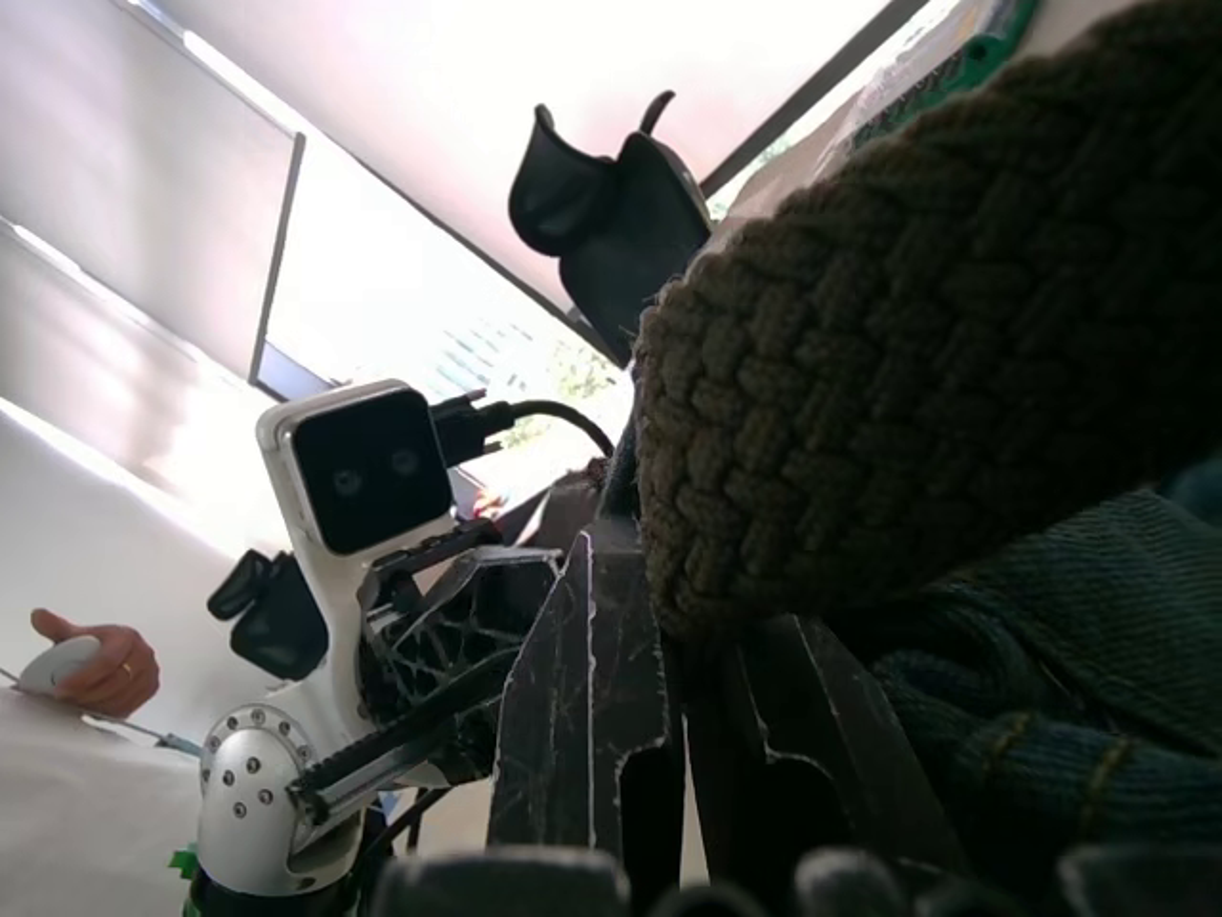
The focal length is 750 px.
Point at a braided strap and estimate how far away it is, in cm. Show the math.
Pixel: (961, 344)
Endpoints: (863, 151), (1044, 526)
Span in the image = √((1044 − 863)² + (526 − 151)²) = 416 px
Real span ≈ 3.3 cm
Distance from the camera = focal length × real span / span in the image = 750 × 3.3 / 416 = 5.9 cm
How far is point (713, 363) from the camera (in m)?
0.062
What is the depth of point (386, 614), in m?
0.184
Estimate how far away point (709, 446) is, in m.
0.062
